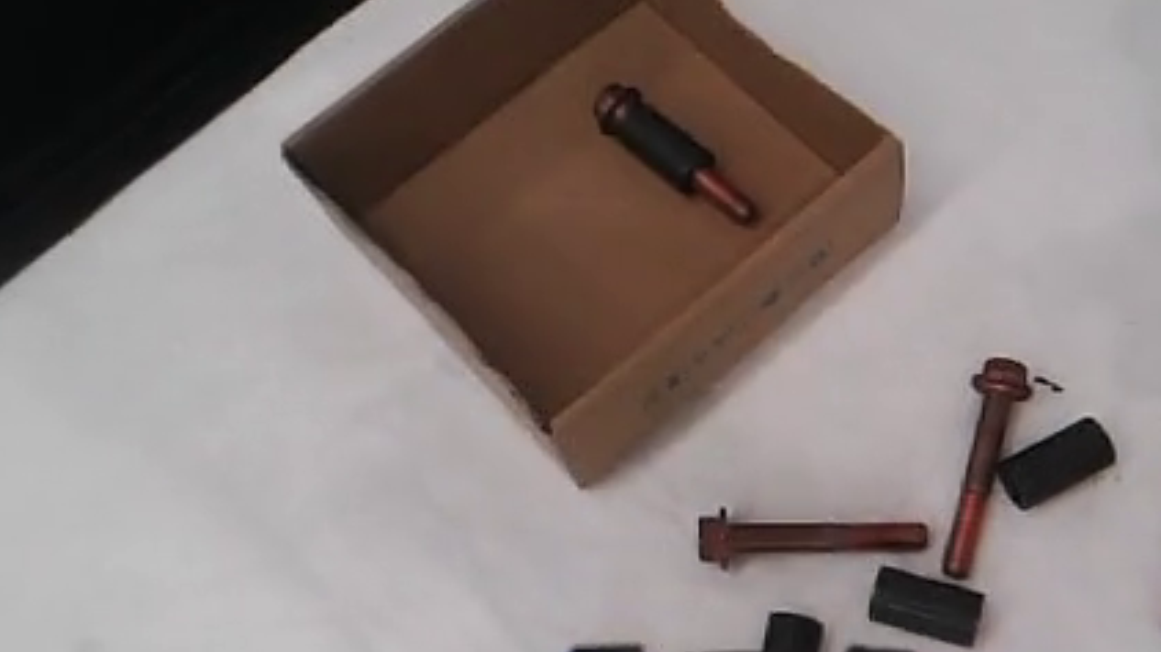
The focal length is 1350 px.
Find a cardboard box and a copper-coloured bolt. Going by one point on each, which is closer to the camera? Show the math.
Cardboard box: pixel (598, 292), depth ≈ 48.5 cm
Copper-coloured bolt: pixel (724, 540), depth ≈ 44.1 cm
Compare the depths: 44.1 < 48.5
Closer: copper-coloured bolt
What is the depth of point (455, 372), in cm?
49.1
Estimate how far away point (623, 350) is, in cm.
47.7
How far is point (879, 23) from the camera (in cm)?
53.3
